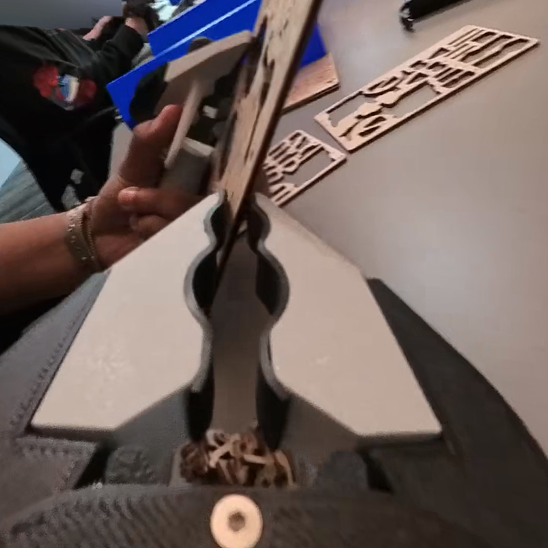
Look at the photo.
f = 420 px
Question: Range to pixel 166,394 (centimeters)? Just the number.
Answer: 7

